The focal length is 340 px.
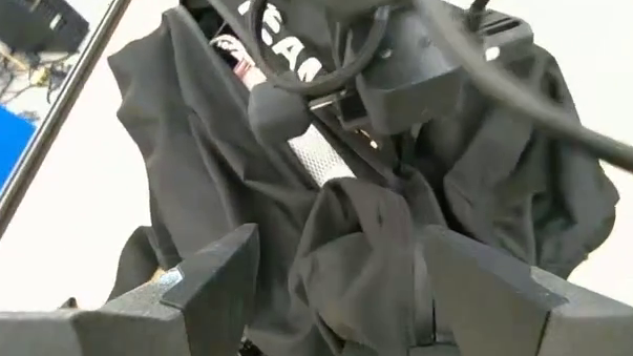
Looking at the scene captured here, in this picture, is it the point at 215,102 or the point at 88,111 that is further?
the point at 88,111

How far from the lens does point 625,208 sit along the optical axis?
27.6 cm

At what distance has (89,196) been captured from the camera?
44.2 cm

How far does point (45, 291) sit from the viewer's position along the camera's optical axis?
0.398 meters

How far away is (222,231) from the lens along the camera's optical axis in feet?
0.990

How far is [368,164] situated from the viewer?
270 millimetres

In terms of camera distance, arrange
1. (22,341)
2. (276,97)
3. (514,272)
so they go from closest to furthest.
(22,341) < (514,272) < (276,97)

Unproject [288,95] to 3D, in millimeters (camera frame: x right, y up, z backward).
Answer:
(-18, 53, -217)

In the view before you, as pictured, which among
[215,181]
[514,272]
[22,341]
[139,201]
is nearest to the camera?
[22,341]

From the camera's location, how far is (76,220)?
0.432m

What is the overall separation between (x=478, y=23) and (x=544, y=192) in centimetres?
12.6

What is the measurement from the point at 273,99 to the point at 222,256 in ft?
0.517

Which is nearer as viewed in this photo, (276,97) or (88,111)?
(276,97)

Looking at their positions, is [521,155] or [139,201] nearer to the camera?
[521,155]

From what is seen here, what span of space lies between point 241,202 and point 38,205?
0.357 meters

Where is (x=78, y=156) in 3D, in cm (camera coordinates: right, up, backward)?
(-34.3, 3.0, -48.2)

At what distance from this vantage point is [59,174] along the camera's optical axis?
0.477m

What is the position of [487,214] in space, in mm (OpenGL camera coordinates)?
(119, -25, -236)

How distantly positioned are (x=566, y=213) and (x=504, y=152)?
0.059 m

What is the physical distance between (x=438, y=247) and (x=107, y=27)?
2.256ft

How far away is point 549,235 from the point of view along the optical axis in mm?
233

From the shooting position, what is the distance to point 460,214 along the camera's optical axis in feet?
0.788

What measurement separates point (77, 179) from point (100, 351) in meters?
0.527
